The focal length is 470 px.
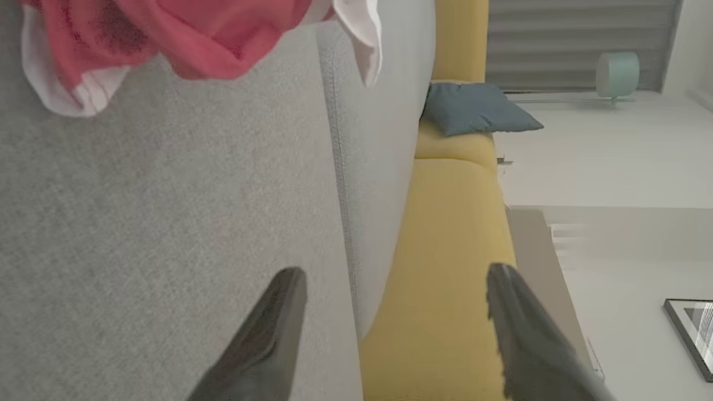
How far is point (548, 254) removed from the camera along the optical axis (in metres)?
1.696

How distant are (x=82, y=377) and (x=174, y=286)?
0.162 ft

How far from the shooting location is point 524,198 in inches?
83.29

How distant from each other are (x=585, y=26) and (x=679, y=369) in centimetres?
280.9

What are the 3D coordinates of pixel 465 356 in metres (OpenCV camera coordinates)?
(0.209, 0.302, 0.863)

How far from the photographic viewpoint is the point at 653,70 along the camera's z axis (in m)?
3.494

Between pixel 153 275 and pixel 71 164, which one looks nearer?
pixel 71 164

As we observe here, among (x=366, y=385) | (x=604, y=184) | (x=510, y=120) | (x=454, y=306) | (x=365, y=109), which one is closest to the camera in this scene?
(x=365, y=109)

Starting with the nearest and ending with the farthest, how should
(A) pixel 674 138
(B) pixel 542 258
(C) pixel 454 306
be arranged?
(C) pixel 454 306 → (B) pixel 542 258 → (A) pixel 674 138

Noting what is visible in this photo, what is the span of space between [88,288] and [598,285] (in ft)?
6.982

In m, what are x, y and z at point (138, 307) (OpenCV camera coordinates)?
(-0.079, 0.039, 0.171)

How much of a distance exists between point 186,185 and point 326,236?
20.5cm

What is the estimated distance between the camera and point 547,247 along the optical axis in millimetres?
1751

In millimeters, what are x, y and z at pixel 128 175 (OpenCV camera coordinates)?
(-79, -8, 168)

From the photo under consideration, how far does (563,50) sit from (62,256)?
3991 mm

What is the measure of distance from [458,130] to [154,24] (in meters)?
1.877

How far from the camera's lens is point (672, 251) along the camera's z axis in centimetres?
200.7

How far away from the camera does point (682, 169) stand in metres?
2.278

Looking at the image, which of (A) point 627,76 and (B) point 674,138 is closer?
(B) point 674,138

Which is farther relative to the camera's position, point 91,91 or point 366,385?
point 366,385

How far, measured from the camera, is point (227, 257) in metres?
0.229

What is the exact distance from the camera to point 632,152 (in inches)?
98.60

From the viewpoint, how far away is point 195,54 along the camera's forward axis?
0.458ft
